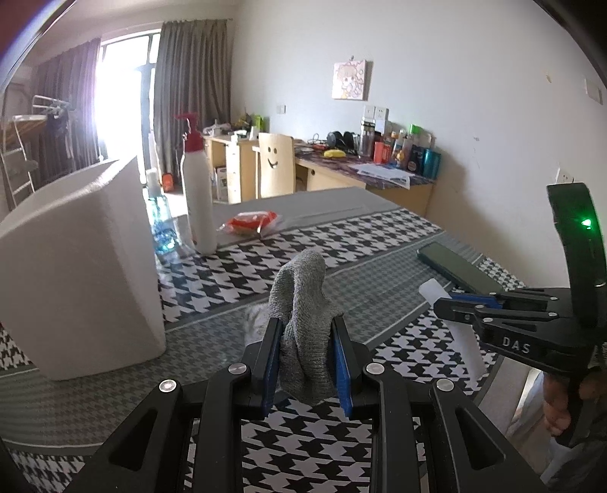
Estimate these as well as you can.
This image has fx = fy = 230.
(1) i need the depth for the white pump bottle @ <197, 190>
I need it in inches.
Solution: 10.3 in
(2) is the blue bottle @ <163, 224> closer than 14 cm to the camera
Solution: No
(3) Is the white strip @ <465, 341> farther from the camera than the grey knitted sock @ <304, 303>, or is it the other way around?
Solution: The white strip
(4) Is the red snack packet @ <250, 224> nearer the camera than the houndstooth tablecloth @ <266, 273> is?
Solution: No
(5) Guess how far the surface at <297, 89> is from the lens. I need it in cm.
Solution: 159.4 cm
